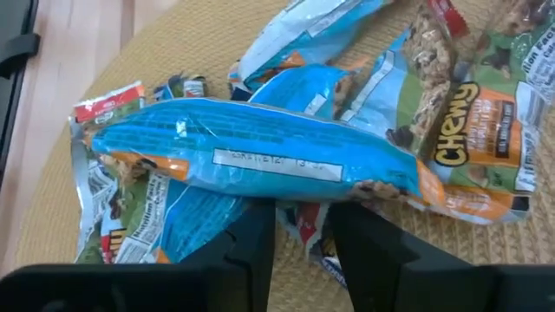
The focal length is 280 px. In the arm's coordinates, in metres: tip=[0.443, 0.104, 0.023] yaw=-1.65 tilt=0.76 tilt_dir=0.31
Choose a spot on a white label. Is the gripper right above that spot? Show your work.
White label: at (257, 161)
Going straight down, the gripper lands at: (306, 206)
Offset right in the image ≈ -0.010 m
Offset up in the image ≈ 0.011 m
Image right, in the arm's axes = (cos(yaw), sin(yaw)) = (cos(-1.65), sin(-1.65)) = (-0.079, -0.997)
Image up, in the arm's axes = (-sin(yaw), cos(yaw)) = (0.997, -0.079)
Move = offset right × image right + offset up × image up = -0.010 × (-0.079, -0.997) + 0.011 × (0.997, -0.079) = (0.012, 0.009) m
Goal = tip + move = (0.443, 0.104) + (0.012, 0.009) = (0.455, 0.113) m
Distance to move = √(0.012² + 0.009²) = 0.015 m
Lined up (within 0.02 m)? 0.015 < 0.02, so yes
